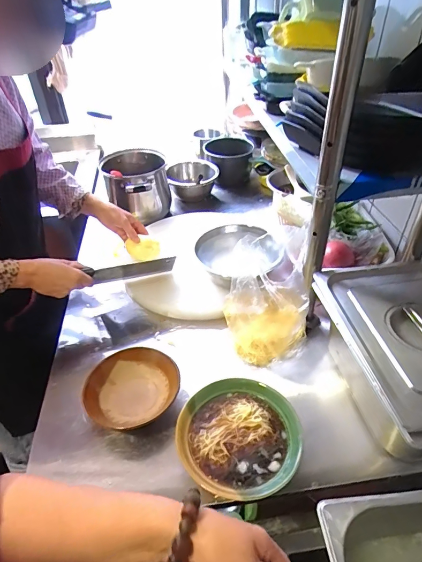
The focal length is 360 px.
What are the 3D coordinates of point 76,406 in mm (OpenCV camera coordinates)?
(-252, 235, 680)

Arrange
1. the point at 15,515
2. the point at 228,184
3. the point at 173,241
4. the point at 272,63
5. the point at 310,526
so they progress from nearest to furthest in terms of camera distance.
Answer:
1. the point at 15,515
2. the point at 310,526
3. the point at 272,63
4. the point at 173,241
5. the point at 228,184

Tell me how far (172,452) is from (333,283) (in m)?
0.412

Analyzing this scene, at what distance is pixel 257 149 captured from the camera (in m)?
1.279

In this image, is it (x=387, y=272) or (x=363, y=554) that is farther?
(x=387, y=272)

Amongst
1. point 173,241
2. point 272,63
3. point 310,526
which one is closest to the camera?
point 310,526

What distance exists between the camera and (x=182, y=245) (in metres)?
1.086

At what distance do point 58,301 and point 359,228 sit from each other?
712 mm

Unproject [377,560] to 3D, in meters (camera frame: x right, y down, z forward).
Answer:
(0.222, 0.373, 0.486)

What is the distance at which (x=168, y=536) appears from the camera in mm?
308

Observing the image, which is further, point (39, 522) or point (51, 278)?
point (51, 278)

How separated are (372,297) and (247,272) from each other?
0.266 m

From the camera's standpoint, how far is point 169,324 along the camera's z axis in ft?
2.728

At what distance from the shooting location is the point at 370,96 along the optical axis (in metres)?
0.618

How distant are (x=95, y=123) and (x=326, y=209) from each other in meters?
1.307

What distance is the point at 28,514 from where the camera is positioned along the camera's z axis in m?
0.287

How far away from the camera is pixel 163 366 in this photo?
66.2 cm

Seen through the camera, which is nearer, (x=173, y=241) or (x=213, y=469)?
(x=213, y=469)

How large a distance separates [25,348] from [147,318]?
0.270m

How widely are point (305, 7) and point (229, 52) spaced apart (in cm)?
62.2

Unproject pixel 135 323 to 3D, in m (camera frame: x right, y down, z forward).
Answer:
(-0.173, 0.098, 0.837)

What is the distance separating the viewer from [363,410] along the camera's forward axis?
62.6 centimetres

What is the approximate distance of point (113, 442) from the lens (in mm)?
607
